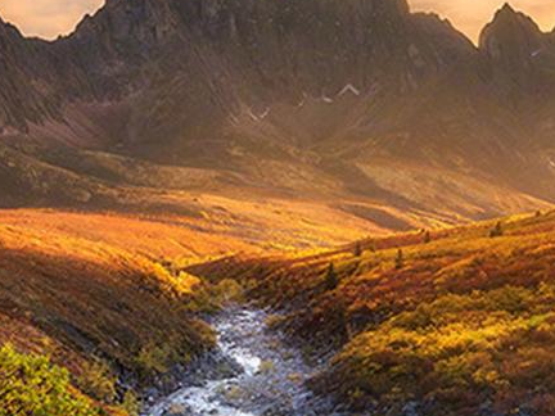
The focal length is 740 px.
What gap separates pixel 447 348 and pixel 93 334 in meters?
17.3

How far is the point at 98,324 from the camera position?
3897 cm

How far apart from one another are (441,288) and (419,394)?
690 inches

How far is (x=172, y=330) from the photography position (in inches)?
1706

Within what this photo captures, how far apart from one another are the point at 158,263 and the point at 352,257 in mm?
18816

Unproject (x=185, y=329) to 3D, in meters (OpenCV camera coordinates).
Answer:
(-5.37, 7.56, 45.23)

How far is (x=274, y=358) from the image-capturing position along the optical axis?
41.8m

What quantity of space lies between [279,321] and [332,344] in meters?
10.9

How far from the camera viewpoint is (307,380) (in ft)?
112

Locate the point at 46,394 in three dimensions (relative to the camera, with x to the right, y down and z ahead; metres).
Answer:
(-3.02, 2.54, 10.03)

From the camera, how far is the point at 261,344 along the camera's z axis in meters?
46.1

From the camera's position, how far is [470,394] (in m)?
26.0

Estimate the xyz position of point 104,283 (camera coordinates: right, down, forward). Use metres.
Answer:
(-10.76, 5.09, 48.69)

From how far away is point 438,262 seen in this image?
53.8 metres

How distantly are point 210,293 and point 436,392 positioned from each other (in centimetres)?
3898

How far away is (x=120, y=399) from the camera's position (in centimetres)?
3051

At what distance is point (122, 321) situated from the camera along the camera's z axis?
135 feet
